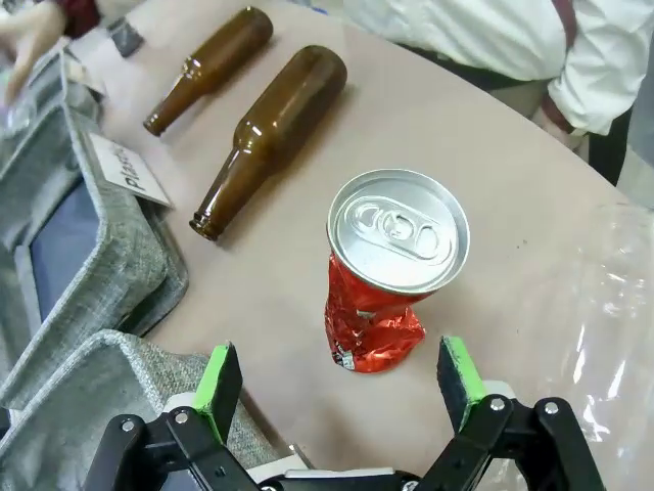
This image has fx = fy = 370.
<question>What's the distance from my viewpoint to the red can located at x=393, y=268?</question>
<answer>It's 12.4 cm away.</answer>
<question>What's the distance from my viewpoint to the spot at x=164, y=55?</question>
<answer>It's 49.1 cm away.</answer>
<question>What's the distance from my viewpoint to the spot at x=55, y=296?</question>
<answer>It's 33.3 cm away.</answer>
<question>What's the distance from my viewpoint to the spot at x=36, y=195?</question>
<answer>It's 38.5 cm away.</answer>
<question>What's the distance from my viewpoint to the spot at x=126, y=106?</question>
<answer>It's 45.6 cm away.</answer>
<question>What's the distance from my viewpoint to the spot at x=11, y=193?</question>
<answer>It's 35.4 cm away.</answer>
